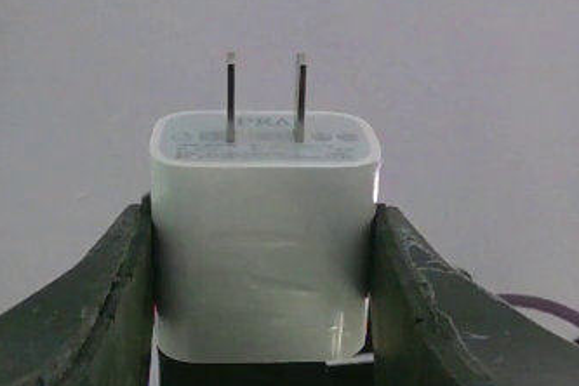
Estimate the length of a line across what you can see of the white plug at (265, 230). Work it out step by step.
Actual size ≈ 4.7 cm
Endpoints: (265, 112), (265, 360)
Apparent size = 360 − 112 = 248 px
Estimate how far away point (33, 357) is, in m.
0.076
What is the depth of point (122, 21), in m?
0.773
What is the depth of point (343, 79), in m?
0.805
